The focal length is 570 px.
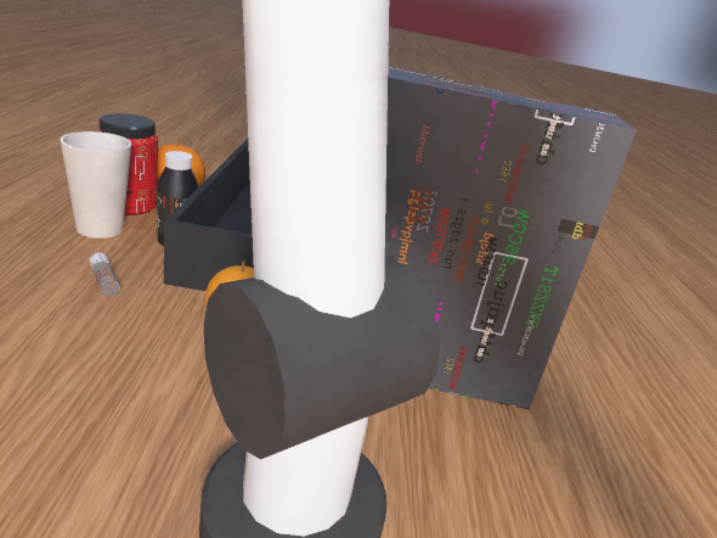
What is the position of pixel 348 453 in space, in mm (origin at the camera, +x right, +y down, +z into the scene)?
(-6, 107, 333)

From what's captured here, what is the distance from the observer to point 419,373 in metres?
0.318

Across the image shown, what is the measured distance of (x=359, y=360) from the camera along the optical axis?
0.287 metres

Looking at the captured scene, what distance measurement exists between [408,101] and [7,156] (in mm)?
729

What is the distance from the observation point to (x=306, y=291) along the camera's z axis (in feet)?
0.932

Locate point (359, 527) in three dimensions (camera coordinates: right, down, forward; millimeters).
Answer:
(1, 163, 361)

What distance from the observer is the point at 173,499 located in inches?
15.77

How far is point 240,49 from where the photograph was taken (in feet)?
7.332

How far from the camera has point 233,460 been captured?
394 millimetres

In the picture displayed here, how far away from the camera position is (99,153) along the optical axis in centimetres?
65.5

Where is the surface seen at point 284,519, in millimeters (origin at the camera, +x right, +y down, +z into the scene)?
(-43, 149, 343)

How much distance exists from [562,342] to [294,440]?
476mm

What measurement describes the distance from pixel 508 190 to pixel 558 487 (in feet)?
0.812

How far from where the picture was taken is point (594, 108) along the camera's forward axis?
256.9 cm

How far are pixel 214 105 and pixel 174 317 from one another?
3.037 ft

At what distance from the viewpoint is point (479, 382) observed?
54.1cm
